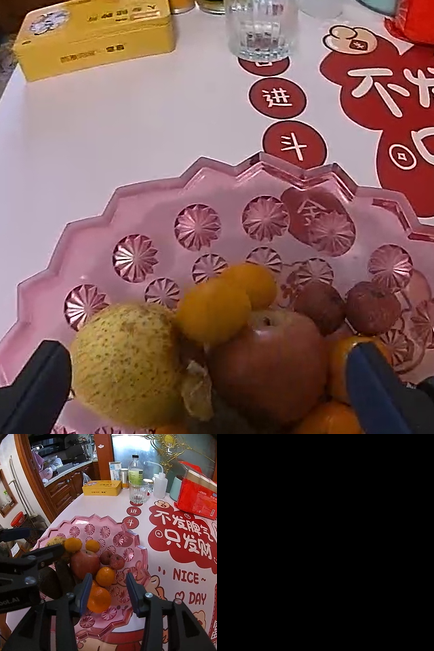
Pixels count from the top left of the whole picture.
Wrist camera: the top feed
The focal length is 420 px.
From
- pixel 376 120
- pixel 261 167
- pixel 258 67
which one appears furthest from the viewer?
pixel 258 67

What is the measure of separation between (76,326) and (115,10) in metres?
0.37

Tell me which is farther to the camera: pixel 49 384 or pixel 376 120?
pixel 376 120

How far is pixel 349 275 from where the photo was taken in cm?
25.2

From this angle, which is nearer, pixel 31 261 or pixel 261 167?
pixel 261 167

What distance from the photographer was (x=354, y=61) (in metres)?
0.43

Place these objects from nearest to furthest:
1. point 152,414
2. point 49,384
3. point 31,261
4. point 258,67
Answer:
point 49,384 → point 152,414 → point 31,261 → point 258,67

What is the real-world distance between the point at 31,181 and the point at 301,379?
0.28 meters

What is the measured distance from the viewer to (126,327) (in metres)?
0.18

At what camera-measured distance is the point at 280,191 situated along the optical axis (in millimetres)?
258

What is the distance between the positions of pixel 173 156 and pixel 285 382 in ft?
0.73

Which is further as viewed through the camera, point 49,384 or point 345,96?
point 345,96

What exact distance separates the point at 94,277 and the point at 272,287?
0.11 meters

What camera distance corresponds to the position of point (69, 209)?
0.33 metres

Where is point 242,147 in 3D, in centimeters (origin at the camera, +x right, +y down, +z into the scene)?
(2.3, -6.0, 36.0)

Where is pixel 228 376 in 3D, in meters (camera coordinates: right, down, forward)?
(0.006, 0.078, 0.193)

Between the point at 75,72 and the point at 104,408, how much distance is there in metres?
0.39

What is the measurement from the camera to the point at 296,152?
354 mm

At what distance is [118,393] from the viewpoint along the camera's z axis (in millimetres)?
168

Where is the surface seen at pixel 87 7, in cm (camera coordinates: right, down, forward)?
(-15.4, -25.5, 44.3)

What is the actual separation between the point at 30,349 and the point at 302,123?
295mm

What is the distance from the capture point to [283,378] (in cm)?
19.2

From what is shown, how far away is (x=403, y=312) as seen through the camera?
0.23 metres
